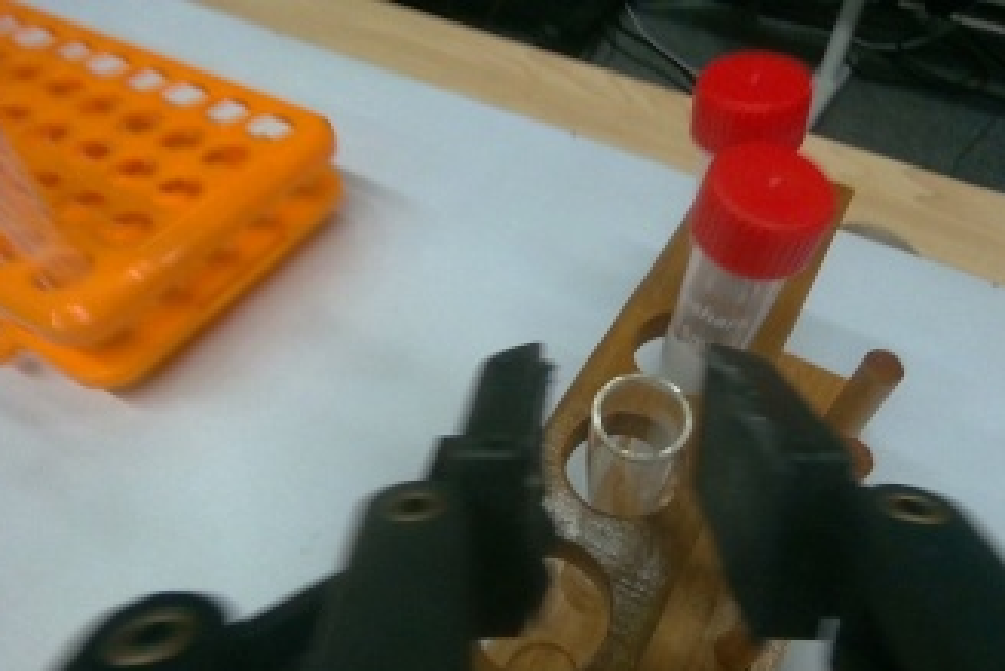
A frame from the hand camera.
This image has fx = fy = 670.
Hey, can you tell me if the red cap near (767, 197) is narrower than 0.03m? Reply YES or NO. YES
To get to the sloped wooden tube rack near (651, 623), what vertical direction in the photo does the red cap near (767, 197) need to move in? Down
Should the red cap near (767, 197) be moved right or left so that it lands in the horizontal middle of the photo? Left
